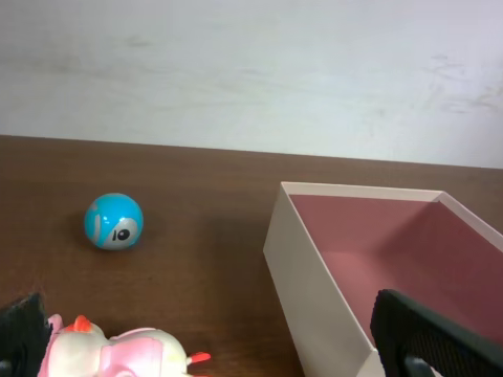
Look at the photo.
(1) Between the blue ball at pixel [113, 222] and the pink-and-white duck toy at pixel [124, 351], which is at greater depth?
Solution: the blue ball
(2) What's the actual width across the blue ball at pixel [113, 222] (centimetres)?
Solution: approximately 5.8 cm
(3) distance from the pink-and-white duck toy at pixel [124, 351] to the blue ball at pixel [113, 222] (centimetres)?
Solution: approximately 14.4 cm
